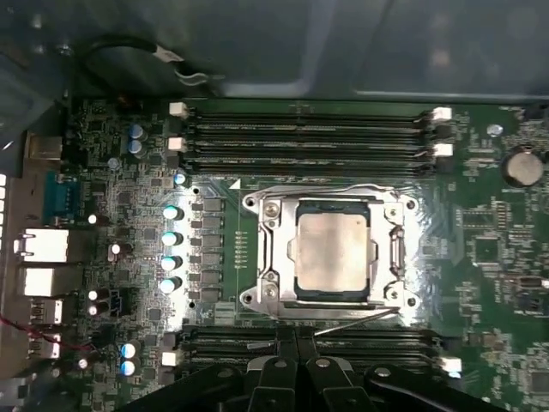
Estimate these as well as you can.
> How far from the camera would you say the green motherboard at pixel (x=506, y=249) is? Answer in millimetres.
198 millimetres
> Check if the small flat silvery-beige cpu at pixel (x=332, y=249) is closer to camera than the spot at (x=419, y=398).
nope
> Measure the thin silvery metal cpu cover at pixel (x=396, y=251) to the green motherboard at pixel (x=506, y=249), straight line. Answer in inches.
2.7 inches
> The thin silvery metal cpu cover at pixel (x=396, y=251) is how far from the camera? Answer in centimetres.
19.2 centimetres
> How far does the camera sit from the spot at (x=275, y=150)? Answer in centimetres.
20.0 centimetres
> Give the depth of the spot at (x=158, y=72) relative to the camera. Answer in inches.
7.1 inches
